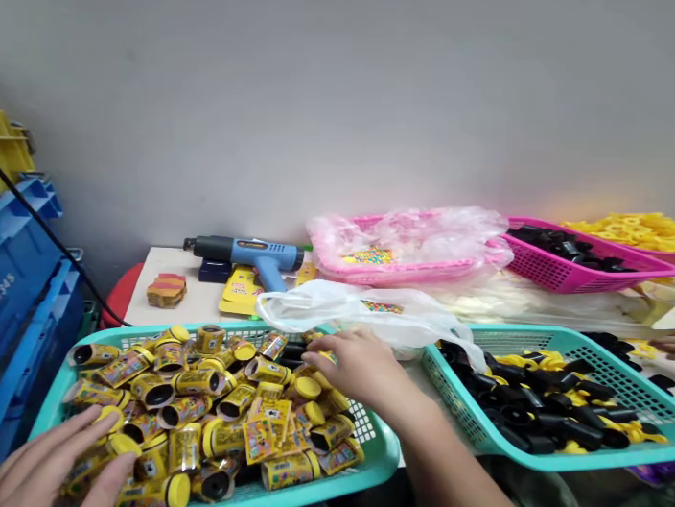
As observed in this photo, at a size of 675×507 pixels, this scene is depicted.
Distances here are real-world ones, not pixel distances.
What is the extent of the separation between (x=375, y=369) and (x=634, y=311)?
2.868ft

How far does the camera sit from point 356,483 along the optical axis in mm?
254

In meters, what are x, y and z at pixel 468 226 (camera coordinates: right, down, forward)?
(0.270, -0.070, 0.716)

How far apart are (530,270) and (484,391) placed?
38.3 centimetres

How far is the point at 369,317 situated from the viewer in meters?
0.416

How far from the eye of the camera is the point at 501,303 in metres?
0.639

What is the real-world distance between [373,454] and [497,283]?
0.521m

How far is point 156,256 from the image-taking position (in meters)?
0.643

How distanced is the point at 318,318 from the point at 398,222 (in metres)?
0.436

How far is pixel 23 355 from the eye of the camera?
34.2 centimetres

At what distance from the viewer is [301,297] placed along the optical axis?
1.518 feet

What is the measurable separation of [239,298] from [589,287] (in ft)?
2.233

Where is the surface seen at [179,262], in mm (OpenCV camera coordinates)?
(-361, 26, 636)

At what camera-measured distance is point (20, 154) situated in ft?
1.316

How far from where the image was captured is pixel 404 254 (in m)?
0.761

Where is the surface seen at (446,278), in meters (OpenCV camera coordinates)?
(0.206, 0.070, 0.629)

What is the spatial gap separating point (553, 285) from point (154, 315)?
781mm

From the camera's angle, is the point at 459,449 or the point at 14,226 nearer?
the point at 459,449

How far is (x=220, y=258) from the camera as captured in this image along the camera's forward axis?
0.586m
